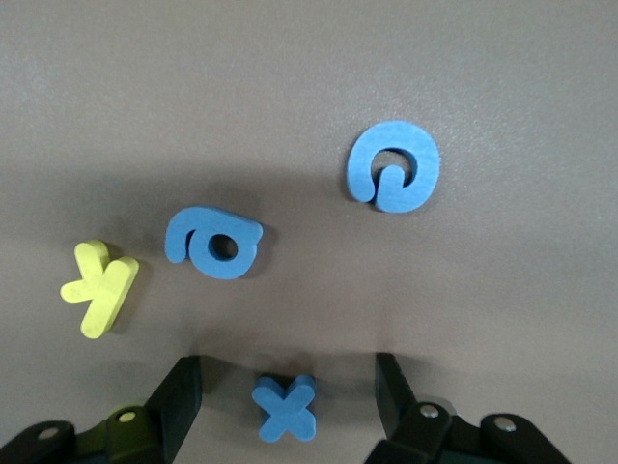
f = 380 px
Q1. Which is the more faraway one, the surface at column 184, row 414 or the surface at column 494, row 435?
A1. surface at column 184, row 414

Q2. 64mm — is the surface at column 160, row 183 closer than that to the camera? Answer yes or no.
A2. No

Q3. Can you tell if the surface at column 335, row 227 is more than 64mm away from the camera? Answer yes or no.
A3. Yes

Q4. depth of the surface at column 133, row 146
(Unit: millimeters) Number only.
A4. 137

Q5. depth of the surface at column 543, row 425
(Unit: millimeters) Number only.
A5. 148

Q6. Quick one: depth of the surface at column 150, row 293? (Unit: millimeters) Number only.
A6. 146

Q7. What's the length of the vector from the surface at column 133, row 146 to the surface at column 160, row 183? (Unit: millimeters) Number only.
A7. 16

